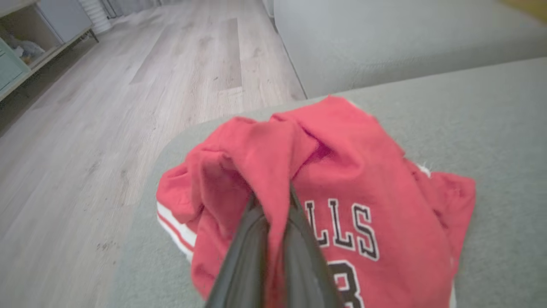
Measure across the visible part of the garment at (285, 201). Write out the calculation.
Physical size ≈ 25.7 cm
Opposite edges: (157, 199), (474, 204)
Size in pixels = √((474 - 157)² + (204 - 199)²) = 317 px
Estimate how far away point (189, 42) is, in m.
1.63
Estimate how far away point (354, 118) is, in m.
0.14
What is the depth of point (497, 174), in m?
0.19
